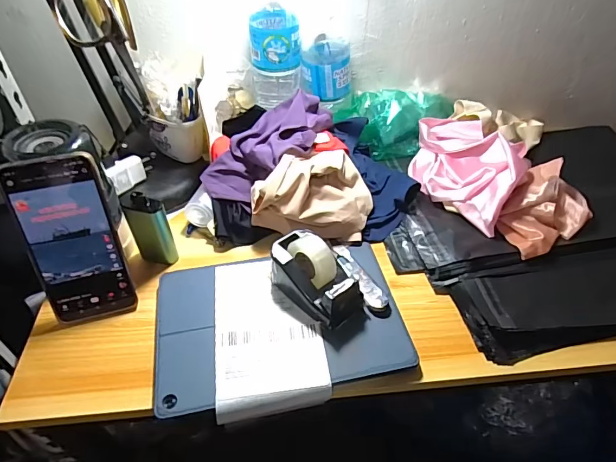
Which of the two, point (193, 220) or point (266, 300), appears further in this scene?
point (193, 220)

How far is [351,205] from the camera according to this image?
1.583 ft

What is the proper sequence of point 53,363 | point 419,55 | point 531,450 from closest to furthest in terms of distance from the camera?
point 53,363 < point 531,450 < point 419,55

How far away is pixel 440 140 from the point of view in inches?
22.33

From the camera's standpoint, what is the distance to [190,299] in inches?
17.01

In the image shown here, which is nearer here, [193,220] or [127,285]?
[127,285]

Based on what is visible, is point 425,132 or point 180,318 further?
point 425,132

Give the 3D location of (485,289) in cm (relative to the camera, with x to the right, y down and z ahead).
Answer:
(18.9, 6.2, 44.8)

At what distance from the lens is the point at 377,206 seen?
538 millimetres

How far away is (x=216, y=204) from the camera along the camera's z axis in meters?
0.51

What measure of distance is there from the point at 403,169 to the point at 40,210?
42.7cm

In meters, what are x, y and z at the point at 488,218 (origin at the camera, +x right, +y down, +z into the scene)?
(0.209, -0.014, 0.486)

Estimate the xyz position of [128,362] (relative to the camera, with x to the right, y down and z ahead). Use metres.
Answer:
(-0.173, 0.127, 0.406)

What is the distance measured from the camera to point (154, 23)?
50.8cm

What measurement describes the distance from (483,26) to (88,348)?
605mm

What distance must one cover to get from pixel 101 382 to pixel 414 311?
31.4 centimetres

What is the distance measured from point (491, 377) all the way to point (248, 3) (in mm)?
493

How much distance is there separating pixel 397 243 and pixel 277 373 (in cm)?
22.1

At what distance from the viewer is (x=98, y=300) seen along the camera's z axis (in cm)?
42.7

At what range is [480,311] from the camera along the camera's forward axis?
0.42 m

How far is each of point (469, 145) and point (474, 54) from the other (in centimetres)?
13.6

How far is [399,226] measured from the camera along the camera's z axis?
1.719 ft

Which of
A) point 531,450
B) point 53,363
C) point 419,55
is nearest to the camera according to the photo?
point 53,363
